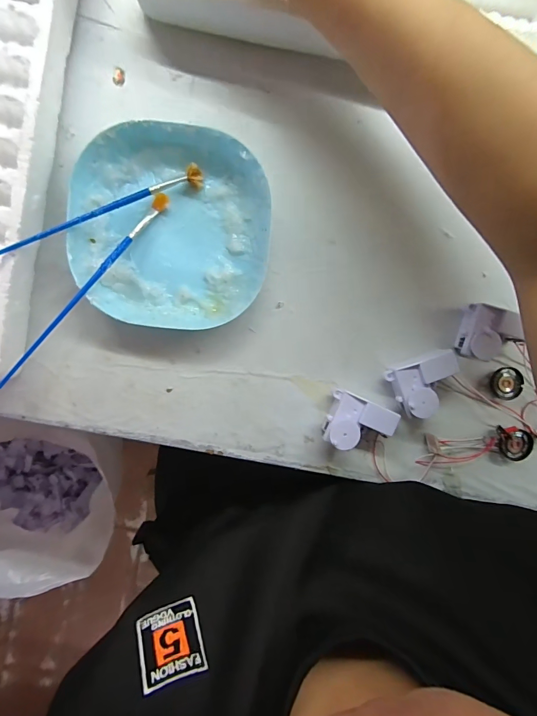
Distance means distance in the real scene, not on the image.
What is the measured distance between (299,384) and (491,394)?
0.156m

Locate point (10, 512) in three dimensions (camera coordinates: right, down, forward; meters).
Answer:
(-0.487, 0.292, 0.703)

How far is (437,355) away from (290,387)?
0.112 metres

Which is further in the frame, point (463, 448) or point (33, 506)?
point (33, 506)

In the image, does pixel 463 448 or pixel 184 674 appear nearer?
pixel 184 674

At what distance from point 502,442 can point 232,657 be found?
249 mm

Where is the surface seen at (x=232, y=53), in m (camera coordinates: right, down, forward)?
(-0.026, -0.219, 0.268)

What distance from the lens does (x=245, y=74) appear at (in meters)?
0.270

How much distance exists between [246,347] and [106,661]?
0.197m

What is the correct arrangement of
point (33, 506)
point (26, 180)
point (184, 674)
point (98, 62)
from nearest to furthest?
point (184, 674), point (26, 180), point (98, 62), point (33, 506)

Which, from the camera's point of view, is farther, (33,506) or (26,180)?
(33,506)

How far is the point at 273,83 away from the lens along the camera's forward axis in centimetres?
27.0

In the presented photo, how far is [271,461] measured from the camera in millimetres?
293

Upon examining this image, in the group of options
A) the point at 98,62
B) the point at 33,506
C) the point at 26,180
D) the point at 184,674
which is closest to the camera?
the point at 184,674

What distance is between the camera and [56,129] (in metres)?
0.254

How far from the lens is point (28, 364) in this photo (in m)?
0.272

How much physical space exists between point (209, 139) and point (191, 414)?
195 millimetres

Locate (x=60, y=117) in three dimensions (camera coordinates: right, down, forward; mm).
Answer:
(-145, -167, 259)

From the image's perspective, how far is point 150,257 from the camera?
0.891 feet

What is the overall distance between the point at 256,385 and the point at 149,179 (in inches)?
6.67

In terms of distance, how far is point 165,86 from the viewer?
10.43 inches

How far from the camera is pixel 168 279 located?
274mm

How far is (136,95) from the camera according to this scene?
0.869ft
